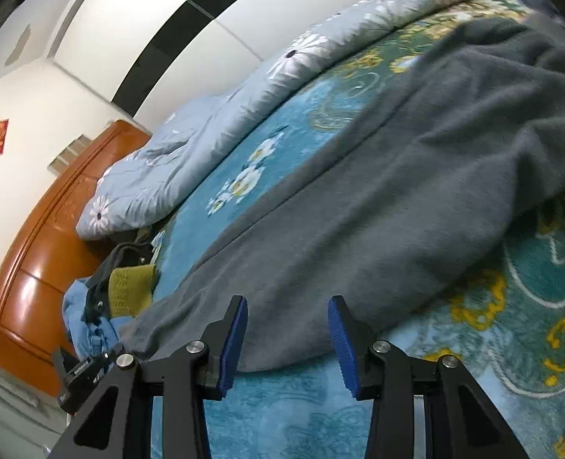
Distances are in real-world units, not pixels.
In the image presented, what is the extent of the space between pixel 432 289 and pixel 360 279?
0.146ft

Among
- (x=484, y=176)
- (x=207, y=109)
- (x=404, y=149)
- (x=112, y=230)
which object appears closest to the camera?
(x=484, y=176)

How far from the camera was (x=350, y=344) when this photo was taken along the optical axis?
0.254 feet

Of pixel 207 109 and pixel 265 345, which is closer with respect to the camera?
pixel 265 345

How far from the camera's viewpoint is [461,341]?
9.4cm

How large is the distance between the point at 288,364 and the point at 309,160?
0.183 meters

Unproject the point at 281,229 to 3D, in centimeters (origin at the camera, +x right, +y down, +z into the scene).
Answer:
(-0.1, 0.0, 22.7)

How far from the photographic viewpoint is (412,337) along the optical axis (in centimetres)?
11.6

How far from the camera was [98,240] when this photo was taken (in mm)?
853

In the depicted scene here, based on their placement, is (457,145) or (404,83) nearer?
(457,145)

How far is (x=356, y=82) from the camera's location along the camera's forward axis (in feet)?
1.116

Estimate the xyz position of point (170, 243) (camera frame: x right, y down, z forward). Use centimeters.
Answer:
(-30.4, 3.6, 60.0)

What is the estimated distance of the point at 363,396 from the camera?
0.061m

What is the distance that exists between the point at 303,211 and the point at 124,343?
1.280 feet

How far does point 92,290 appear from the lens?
0.419m

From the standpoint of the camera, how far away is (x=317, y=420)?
0.123 metres

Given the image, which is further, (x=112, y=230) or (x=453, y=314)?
(x=112, y=230)

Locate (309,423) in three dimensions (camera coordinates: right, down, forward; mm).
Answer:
(19, 134, 125)

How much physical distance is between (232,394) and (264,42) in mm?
1845

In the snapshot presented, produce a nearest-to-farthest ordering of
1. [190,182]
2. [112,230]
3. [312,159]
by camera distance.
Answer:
[312,159] → [190,182] → [112,230]

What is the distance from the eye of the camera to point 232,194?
0.450 m

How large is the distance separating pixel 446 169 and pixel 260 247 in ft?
0.588

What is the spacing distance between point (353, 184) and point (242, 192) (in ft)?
0.870
